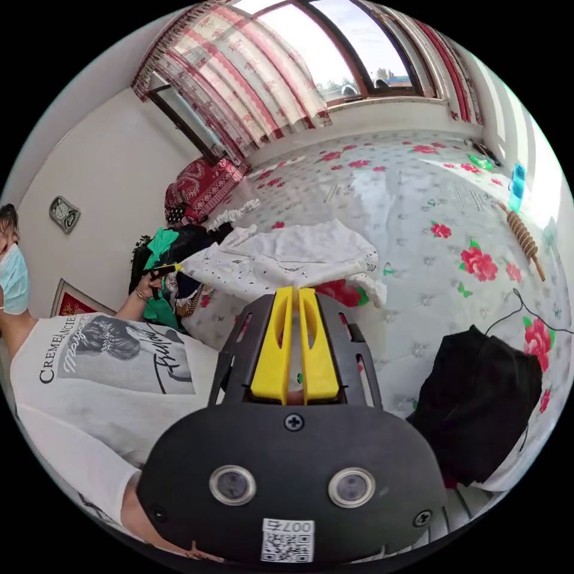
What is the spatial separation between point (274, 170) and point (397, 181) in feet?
4.85

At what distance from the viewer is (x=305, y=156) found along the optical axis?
147.9 centimetres

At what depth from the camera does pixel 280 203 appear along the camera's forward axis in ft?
3.69

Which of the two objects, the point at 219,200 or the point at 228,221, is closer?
the point at 228,221

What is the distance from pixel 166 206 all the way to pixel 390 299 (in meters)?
2.90

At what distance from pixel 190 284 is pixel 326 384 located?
118.8 cm

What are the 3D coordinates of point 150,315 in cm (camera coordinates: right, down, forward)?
(-105.8, 17.5, 104.0)

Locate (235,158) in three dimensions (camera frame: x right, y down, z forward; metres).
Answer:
(-0.759, -1.944, 1.905)

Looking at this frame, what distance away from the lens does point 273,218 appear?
1051 millimetres

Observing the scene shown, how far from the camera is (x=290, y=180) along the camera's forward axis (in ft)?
4.22

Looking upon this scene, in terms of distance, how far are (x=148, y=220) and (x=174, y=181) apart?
0.72 meters

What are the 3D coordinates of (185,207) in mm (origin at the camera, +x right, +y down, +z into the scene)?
(-1339, -1121, 1785)

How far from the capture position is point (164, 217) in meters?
2.01

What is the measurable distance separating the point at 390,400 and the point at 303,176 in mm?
1554

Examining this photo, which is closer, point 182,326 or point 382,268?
point 382,268

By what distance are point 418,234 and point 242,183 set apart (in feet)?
7.42

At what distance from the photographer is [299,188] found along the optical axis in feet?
3.68

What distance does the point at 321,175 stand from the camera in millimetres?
1090

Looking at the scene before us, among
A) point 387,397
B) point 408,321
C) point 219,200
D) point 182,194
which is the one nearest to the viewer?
point 387,397

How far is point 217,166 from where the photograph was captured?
1.85 meters

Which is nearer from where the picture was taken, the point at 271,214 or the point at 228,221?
the point at 271,214

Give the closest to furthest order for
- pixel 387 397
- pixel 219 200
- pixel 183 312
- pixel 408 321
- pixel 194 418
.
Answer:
pixel 194 418, pixel 387 397, pixel 408 321, pixel 183 312, pixel 219 200

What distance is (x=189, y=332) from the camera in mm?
886
